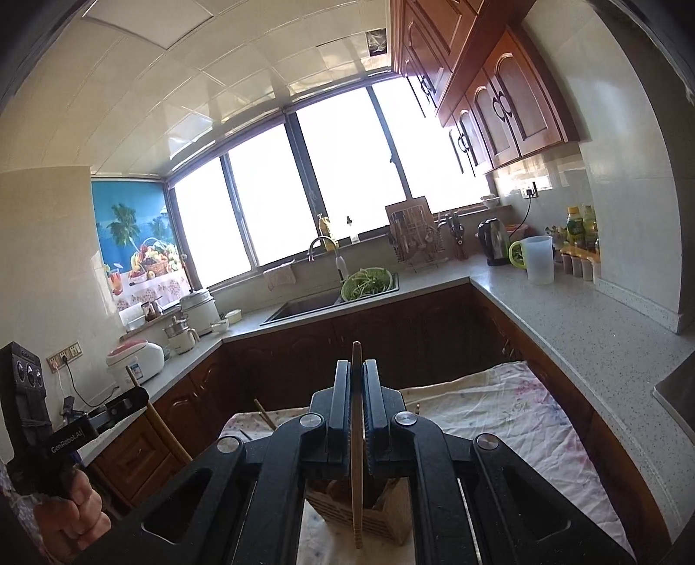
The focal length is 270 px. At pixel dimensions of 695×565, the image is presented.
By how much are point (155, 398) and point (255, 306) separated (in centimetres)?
116.9

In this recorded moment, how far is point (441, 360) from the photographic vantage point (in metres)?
1.323

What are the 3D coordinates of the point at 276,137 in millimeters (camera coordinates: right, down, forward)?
(-613, -1299, 1814)

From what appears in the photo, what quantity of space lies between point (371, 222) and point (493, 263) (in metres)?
0.971

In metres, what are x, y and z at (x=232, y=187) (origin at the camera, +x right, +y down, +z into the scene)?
(-1.014, -0.933, 1.955)

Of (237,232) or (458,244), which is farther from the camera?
(237,232)

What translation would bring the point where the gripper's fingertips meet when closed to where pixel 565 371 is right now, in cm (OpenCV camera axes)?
(43.6, 11.4, 27.8)

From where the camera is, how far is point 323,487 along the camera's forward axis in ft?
0.969

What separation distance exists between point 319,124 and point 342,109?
0.213 meters

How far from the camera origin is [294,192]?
1.928 m

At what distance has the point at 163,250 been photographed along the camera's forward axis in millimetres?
1880

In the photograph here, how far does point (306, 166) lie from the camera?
1844 mm

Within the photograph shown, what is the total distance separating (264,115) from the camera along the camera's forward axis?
1.723 metres

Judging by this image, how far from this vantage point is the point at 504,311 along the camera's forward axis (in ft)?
2.494

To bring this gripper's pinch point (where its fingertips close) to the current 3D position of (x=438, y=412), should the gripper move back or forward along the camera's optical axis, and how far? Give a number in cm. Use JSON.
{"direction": "forward", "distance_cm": 37.6}

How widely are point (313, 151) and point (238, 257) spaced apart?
1072 millimetres

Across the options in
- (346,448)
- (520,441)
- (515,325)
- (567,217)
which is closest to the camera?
(346,448)

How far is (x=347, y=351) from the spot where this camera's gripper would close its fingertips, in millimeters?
1274

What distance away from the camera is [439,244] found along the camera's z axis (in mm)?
1523

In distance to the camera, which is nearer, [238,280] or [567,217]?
[567,217]

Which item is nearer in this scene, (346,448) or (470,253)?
(346,448)

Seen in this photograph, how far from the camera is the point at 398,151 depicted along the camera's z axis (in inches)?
68.20

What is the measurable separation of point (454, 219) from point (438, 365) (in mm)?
839

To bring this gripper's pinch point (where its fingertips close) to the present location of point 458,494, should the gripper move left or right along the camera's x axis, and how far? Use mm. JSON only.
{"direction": "right", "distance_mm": 22}

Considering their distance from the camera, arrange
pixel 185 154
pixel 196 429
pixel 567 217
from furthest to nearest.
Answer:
pixel 185 154, pixel 196 429, pixel 567 217

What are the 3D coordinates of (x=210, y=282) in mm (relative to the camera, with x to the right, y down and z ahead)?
(-1321, -150, 2231)

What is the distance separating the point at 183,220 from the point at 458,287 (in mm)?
2383
